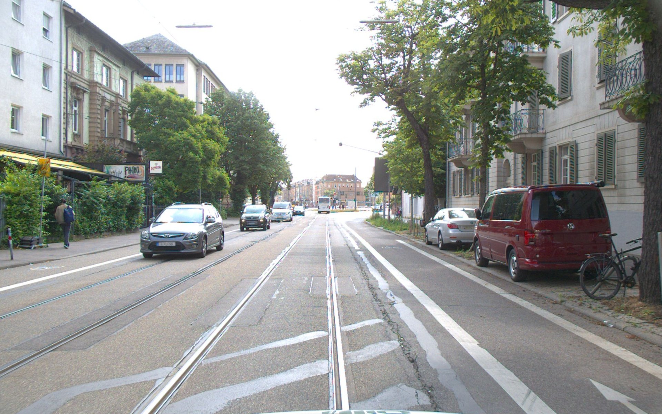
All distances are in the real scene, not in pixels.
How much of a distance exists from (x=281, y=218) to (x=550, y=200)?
43327 mm

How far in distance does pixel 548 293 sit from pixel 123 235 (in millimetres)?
24028

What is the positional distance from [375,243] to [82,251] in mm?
11283

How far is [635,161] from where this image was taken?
16.7 meters

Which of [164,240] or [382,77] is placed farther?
[382,77]

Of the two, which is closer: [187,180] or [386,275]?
[386,275]

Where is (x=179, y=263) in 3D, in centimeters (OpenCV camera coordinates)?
(-412, 149, 1464)

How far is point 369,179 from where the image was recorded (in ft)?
193

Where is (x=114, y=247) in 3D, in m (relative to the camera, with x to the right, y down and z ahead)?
(-8.87, 1.66, 22.26)

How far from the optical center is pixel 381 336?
21.7 feet

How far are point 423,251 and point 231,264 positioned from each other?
781cm

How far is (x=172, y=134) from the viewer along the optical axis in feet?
134

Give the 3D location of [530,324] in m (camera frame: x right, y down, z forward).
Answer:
(2.62, 1.55, 7.50)

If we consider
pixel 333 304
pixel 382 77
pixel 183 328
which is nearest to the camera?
pixel 183 328

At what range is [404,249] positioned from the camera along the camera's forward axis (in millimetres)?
20401

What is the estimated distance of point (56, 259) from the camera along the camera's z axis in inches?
675

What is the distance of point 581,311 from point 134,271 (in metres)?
9.33

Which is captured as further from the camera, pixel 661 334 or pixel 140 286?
pixel 140 286

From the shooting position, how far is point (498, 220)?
1333 cm

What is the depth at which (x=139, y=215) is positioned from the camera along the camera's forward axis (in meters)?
31.8

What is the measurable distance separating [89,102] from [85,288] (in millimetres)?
33382

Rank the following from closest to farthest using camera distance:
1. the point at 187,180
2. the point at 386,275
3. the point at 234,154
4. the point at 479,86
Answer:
the point at 386,275 → the point at 479,86 → the point at 187,180 → the point at 234,154

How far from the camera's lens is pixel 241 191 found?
7074cm
